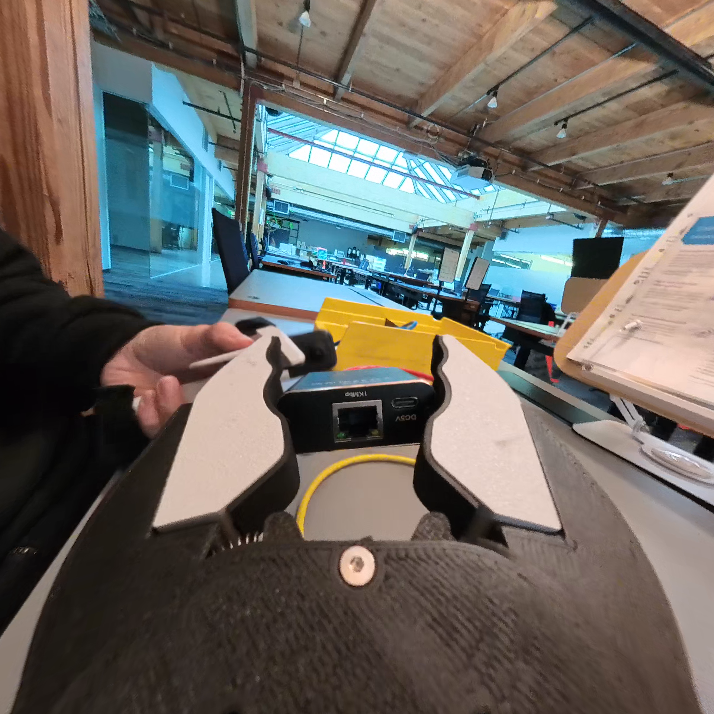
Has the surface at x=161, y=183 got more than 2 meters of space between it and the camera?
[A] Yes [B] No
Answer: [A] Yes
Which is farther from the spot the photo was taken from, the surface at x=518, y=341 or the surface at x=603, y=290?
[A] the surface at x=603, y=290 [B] the surface at x=518, y=341
Answer: [B] the surface at x=518, y=341
Camera distance of the surface at x=230, y=245?
[A] 1.32 meters [B] 2.00 meters
Answer: [A] 1.32 meters
distance camera the surface at x=391, y=438
[A] 0.22 meters [B] 0.05 meters [C] 0.11 meters [D] 0.47 meters
Answer: [C] 0.11 meters
What distance is the surface at x=336, y=2 from the camera at?
[A] 5.40 meters [B] 1.84 meters [C] 1.07 meters [D] 3.15 meters
Answer: [D] 3.15 meters
Would you say the surface at x=549, y=481 sits under 0.1 meters away from the camera?
[A] No [B] Yes
Answer: [B] Yes
dist the surface at x=518, y=341 to the surface at x=391, y=438?
[A] 1.20 meters [B] 0.59 meters [C] 2.43 meters
Answer: [C] 2.43 meters
Determine the distance from the surface at x=230, y=245 to the surface at x=603, y=290.
[A] 1.33 meters [B] 2.55 meters
Answer: [A] 1.33 meters
